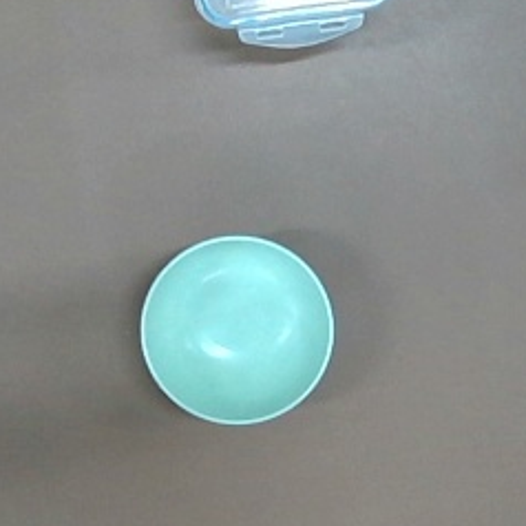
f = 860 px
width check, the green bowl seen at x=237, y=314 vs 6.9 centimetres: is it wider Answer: Yes.
